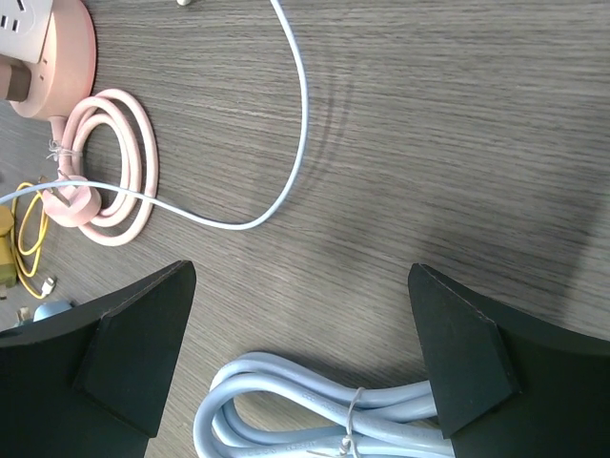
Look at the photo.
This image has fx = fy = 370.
What's the sideways correction so the jaws line up with the socket at (24, 18)?
18.8 cm left.

What's the approach distance from the fingertips to the socket at (24, 18)?
18.5 cm.

